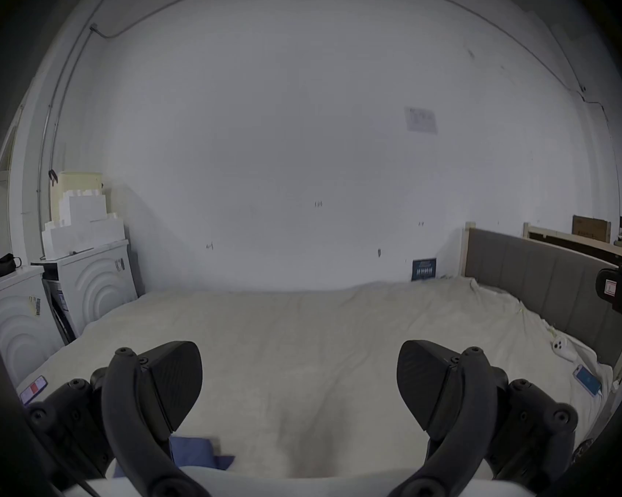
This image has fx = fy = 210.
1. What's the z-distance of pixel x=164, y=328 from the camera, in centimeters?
67.5 cm.
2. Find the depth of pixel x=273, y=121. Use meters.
0.992 m.
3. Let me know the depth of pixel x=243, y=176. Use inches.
41.4 in.
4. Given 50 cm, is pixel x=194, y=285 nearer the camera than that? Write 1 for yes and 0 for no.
0
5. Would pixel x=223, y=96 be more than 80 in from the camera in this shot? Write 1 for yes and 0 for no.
0
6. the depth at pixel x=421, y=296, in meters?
0.912 m.
